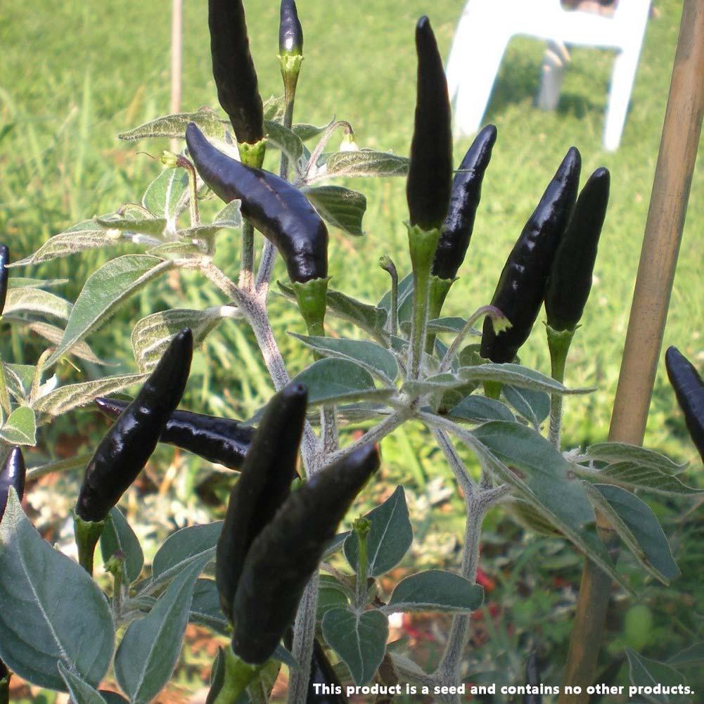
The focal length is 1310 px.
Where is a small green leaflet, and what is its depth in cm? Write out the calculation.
Location: (107, 295)
Opposite edges: (46, 361), (150, 255)
Span in the image = √((150 - 46)² + (361 - 255)²) = 148 px
True span ≈ 4.5 cm
Distance = focal length · true span / span in the image = 1310 · 4.5 / 148 = 39.8 cm
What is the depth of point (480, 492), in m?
0.448
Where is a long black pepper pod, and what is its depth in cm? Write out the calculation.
Location: (259, 485)
Opposite edges: (224, 612), (297, 384)
Span in the image = √((297 - 224)² + (612 - 384)²) = 239 px
True span ≈ 5.6 cm
Distance = focal length · true span / span in the image = 1310 · 5.6 / 239 = 30.7 cm
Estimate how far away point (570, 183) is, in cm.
41.3
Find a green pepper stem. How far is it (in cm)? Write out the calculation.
Location: (420, 290)
Opposite edges: (415, 378), (423, 230)
Span in the image = √((423 - 415)² + (378 - 230)²) = 148 px
True span ≈ 4.3 cm
Distance = focal length · true span / span in the image = 1310 · 4.3 / 148 = 38.1 cm
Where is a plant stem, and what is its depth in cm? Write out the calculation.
Location: (558, 376)
Opposite edges: (555, 446), (558, 330)
Span in the image = √((558 - 555)² + (446 - 330)²) = 116 px
True span ≈ 3.8 cm
Distance = focal length · true span / span in the image = 1310 · 3.8 / 116 = 42.9 cm
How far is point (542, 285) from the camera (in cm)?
42.4
